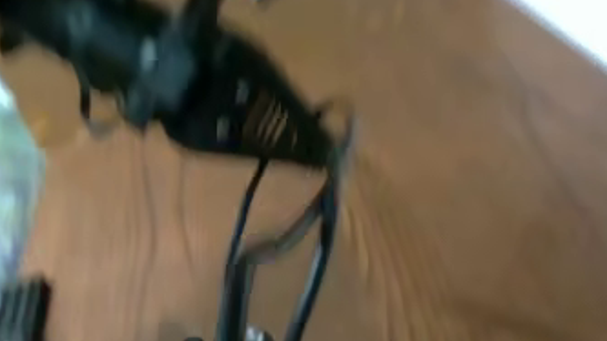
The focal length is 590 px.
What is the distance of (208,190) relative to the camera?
2.625 feet

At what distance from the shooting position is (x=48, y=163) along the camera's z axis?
0.994 metres

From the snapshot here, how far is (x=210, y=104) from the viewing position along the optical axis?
0.963ft

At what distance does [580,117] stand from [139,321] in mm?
543

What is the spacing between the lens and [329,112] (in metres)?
0.856

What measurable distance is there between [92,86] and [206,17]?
7.5 cm

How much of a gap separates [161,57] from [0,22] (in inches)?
3.71

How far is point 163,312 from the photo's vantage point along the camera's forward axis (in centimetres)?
65.3

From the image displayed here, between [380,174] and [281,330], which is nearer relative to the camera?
[281,330]

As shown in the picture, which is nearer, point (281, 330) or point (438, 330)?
point (438, 330)

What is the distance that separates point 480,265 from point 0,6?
1.560ft

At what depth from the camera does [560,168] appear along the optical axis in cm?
65.5

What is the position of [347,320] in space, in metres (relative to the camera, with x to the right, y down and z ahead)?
(0.040, 0.145, 0.583)

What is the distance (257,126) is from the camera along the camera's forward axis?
1.003 ft

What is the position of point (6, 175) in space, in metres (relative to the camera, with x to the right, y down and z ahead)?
(-0.568, 0.010, 1.063)

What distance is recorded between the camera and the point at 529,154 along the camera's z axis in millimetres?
683

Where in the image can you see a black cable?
[245,250]

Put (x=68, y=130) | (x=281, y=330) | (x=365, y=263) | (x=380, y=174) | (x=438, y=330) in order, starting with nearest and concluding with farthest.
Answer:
(x=438, y=330), (x=281, y=330), (x=365, y=263), (x=380, y=174), (x=68, y=130)
